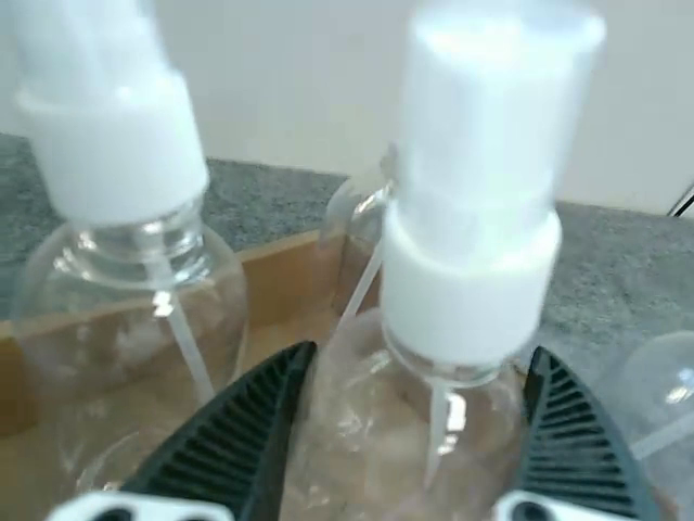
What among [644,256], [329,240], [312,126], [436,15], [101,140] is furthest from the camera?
[644,256]

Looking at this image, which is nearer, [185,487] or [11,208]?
[185,487]

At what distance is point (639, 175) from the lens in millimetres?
356

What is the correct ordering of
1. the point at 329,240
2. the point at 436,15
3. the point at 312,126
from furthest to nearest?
the point at 312,126 → the point at 436,15 → the point at 329,240

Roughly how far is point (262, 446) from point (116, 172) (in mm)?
52

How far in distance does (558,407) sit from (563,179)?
0.281 metres

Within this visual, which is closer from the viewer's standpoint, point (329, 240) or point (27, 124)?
point (27, 124)

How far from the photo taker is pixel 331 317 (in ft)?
0.698

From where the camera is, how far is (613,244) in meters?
0.325

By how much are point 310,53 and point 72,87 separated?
22.5 centimetres

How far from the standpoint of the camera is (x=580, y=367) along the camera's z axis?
228 millimetres

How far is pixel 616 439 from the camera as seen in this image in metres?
0.088

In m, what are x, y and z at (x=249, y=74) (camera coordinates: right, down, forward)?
(-0.060, -0.102, 0.268)

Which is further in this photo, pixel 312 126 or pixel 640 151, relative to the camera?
pixel 640 151

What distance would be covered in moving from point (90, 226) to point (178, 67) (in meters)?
0.220

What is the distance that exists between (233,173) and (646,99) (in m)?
0.266

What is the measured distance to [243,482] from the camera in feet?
0.253

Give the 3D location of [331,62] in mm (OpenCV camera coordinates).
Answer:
(-16, -109, 270)

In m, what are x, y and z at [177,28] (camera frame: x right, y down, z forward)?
(-0.092, -0.117, 0.248)

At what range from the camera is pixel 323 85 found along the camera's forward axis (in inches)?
10.91

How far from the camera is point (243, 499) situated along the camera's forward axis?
74mm

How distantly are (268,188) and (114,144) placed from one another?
0.221 meters

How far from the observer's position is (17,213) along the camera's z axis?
222 millimetres
